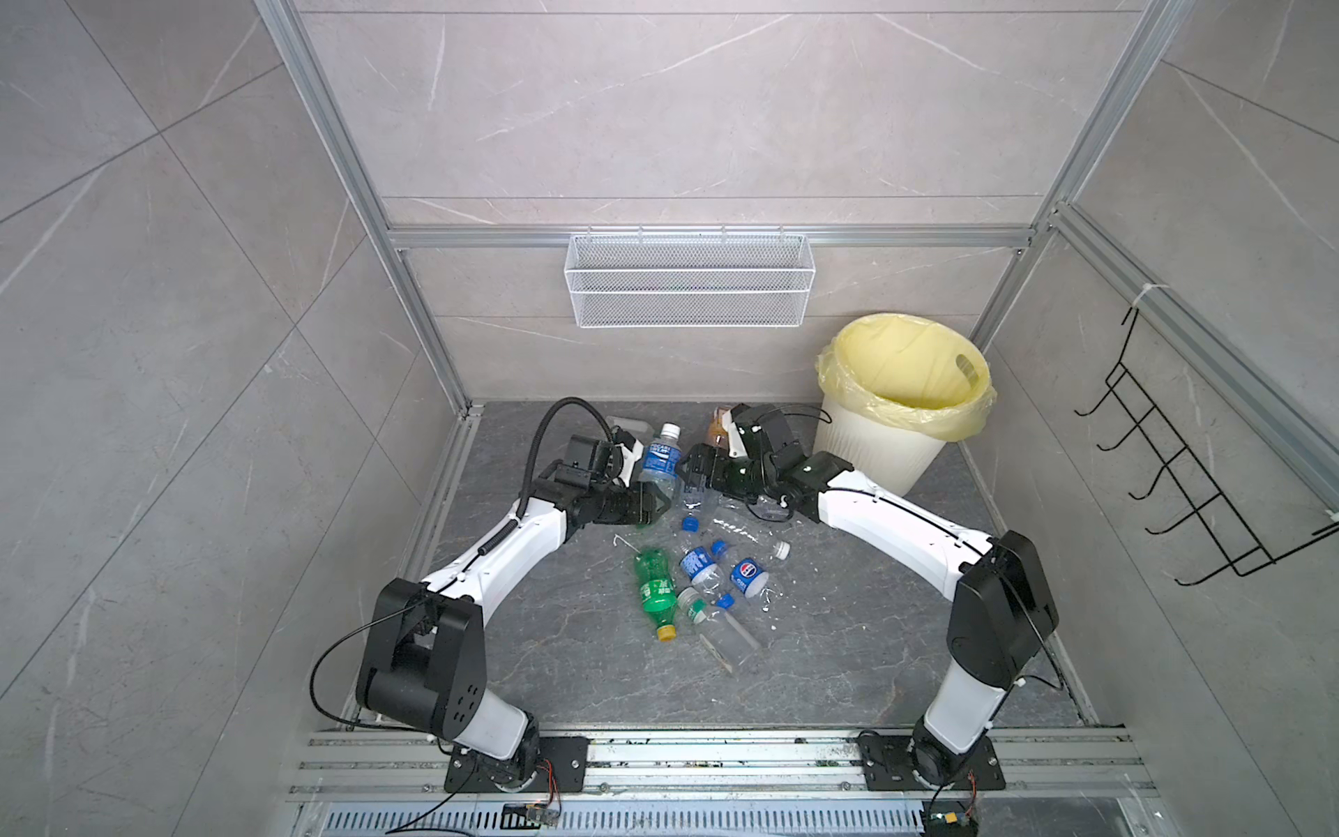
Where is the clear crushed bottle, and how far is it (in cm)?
(748, 534), 94.7 cm
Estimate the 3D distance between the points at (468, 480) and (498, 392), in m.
0.259
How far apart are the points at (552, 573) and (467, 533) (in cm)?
20.1
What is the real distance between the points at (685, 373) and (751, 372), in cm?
15.7
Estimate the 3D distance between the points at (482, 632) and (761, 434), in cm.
39.8
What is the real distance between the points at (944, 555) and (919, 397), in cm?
63.5
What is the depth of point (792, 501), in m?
0.626
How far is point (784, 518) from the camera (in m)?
0.717
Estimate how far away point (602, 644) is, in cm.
86.8
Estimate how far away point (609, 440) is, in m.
0.723
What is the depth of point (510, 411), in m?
1.219
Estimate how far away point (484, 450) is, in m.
1.148
